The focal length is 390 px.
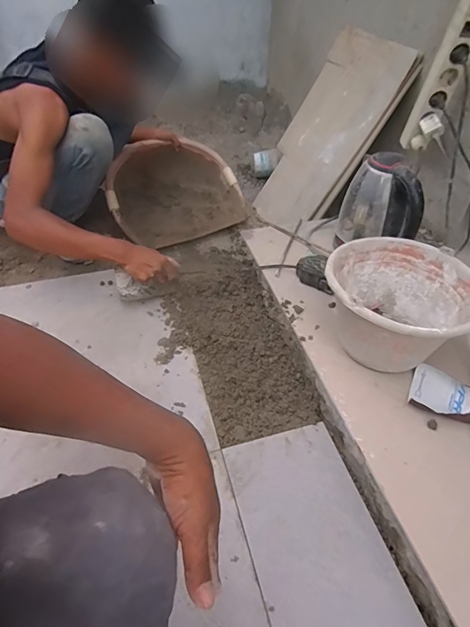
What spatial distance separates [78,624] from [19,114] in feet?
3.258

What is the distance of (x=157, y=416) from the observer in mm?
345

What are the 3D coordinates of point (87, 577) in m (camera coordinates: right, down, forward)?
(-0.093, 0.166, 0.247)

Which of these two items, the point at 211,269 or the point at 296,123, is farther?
the point at 296,123

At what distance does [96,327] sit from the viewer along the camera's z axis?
92.5cm

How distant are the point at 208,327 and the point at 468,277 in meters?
0.526

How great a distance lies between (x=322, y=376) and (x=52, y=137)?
0.797m

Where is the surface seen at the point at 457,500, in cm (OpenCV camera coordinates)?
(32.1, 26.8, 56.4)

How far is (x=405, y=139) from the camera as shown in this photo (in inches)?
36.08

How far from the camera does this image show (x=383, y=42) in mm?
1021

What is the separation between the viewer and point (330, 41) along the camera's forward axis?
1255 millimetres

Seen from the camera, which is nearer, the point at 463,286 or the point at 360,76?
the point at 463,286

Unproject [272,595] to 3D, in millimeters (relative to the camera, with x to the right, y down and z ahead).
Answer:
(53, 397, 553)

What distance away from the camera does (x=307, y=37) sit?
1.378 meters

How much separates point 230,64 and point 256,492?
1764 millimetres

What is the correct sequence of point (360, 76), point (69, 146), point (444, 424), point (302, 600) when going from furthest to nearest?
point (360, 76) → point (69, 146) → point (444, 424) → point (302, 600)

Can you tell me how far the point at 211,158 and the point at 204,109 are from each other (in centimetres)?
60.7

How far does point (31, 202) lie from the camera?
871 mm

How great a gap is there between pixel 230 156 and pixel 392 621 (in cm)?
160.8

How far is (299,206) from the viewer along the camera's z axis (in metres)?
1.200

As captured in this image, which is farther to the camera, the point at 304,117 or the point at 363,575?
the point at 304,117

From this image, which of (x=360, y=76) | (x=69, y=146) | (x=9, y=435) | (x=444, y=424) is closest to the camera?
(x=444, y=424)

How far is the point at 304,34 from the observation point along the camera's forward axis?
1.400 m
